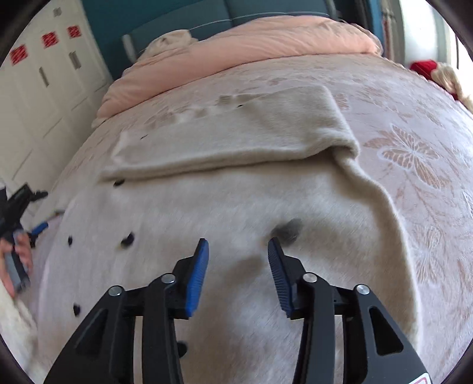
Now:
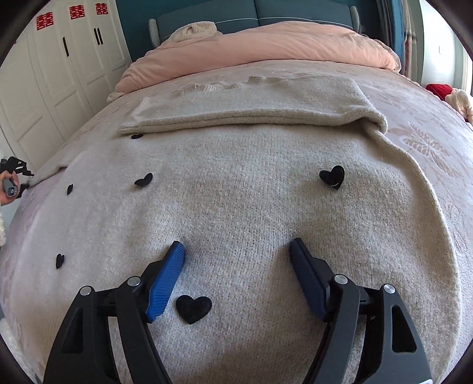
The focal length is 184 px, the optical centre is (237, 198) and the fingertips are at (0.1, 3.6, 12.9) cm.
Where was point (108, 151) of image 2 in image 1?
[96, 201]
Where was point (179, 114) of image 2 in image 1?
[152, 158]
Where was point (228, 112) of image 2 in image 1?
[193, 158]
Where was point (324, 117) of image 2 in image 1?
[287, 153]
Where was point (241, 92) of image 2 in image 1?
[210, 122]
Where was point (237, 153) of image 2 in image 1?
[202, 208]
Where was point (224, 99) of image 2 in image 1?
[193, 134]
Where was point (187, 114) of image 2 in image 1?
[158, 159]
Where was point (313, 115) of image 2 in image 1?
[274, 153]
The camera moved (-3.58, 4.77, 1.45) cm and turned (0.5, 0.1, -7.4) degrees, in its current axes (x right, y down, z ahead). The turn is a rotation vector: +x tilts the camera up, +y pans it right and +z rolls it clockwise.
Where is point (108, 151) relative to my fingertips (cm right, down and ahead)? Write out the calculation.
In image 1: (96, 201)
Lens distortion: too large to triangulate
Estimated depth ≈ 23.2 cm
Right of the camera ≈ -20.6 cm
Down from the camera ≈ -7.6 cm
Offset = (right, down, depth) - fingertips = (-20.6, -7.6, 23.2) - (0.1, 3.6, 12.9) = (-20.7, -11.2, 10.3) cm
Is that point where the fingertips would close? no
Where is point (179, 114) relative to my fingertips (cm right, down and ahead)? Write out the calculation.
In image 1: (152, 158)
Lens distortion: too large to triangulate
Estimated depth ≈ 24.8 cm
Right of the camera ≈ -8.8 cm
Down from the camera ≈ -12.9 cm
Offset = (right, down, depth) - fingertips = (-8.8, -12.9, 24.8) - (0.1, 3.6, 12.9) = (-8.9, -16.5, 11.9) cm
Is that point where the fingertips would close? no
